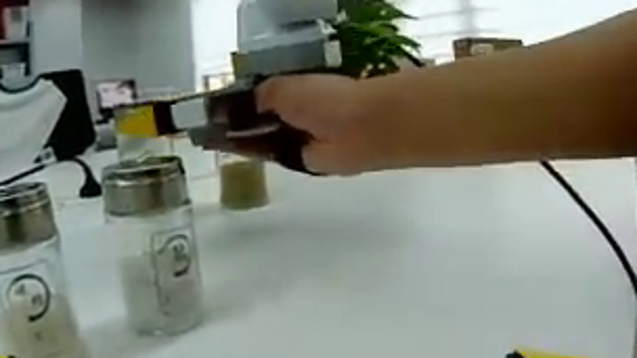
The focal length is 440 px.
If the gripper were lined up over the bottle at pixel 9,229 but meant to reach the round silver metal lid at pixel 143,187, which way should it shift in the image, right or left?
right
Nudging the round silver metal lid at pixel 143,187 so it sits further from the image's vertical centre line means moving it which way, left or right?
left
